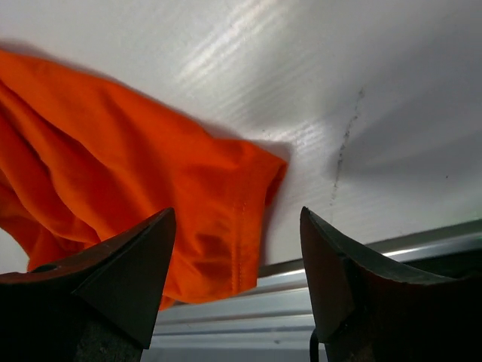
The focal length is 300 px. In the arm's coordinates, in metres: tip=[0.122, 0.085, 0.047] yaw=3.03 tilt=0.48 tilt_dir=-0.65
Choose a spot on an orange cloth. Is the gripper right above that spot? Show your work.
Orange cloth: at (96, 156)
Going straight down, the gripper lands at: (261, 181)
Offset right in the image ≈ -0.128 m
Offset up in the image ≈ -0.010 m (as if seen from straight overhead; perspective puts the point's pixel above the landing spot)
Image right, in the arm's axes = (cos(yaw), sin(yaw)) = (cos(3.03), sin(3.03)) = (-0.994, 0.111)
Image up, in the arm's axes = (-sin(yaw), cos(yaw)) = (-0.111, -0.994)
Move = offset right * image right + offset up * image up = -0.128 * (-0.994, 0.111) + (-0.010) * (-0.111, -0.994) = (0.128, -0.004) m
Target = tip + move = (0.122, 0.085) + (0.128, -0.004) = (0.250, 0.081) m
Length of the move = sqrt(0.128^2 + (-0.004)^2) = 0.128 m
Lined up (within 0.02 m)? 0.128 >= 0.02, so no
